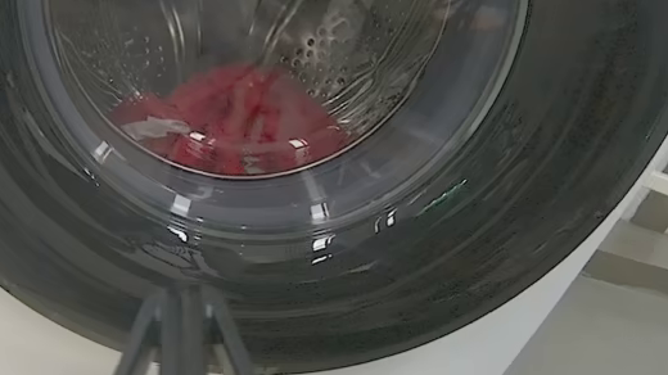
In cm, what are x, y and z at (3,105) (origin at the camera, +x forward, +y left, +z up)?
(33.1, 18.8, 4.7)

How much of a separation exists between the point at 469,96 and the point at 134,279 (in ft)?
0.78

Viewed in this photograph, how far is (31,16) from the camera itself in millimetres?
333

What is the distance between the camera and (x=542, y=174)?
0.40 meters

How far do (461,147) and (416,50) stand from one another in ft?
0.23

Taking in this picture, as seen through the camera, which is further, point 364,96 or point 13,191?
point 364,96

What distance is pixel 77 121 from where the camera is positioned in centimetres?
37.5

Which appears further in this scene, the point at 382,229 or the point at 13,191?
the point at 382,229

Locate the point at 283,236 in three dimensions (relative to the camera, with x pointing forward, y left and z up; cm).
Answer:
(43.2, 3.5, -3.4)

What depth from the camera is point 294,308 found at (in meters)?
0.41

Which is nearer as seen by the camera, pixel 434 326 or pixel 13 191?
pixel 13 191

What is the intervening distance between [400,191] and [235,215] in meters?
0.11

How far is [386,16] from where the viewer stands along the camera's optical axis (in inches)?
16.58

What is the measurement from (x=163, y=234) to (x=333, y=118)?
0.16 meters

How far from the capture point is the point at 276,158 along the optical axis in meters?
0.47

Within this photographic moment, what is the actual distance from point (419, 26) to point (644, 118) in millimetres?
135

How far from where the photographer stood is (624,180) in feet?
1.31

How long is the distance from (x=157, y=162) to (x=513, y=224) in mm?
236

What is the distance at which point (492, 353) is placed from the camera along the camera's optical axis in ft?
1.71

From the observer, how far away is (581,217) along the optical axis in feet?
1.34

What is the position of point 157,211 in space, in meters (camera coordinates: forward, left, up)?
(0.404, 0.117, -0.016)
